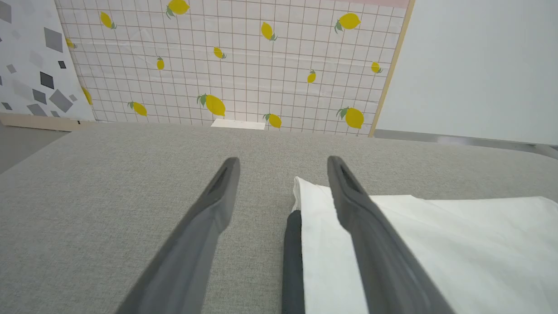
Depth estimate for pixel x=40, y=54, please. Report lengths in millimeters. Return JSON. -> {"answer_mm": 791}
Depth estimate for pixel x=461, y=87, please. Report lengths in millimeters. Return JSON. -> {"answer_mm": 982}
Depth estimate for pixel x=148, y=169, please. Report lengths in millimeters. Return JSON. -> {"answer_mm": 309}
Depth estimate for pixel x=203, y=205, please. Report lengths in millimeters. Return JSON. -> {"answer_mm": 81}
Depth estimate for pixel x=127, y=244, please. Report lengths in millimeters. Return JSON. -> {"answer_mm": 216}
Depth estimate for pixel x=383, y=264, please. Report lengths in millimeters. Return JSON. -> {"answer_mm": 64}
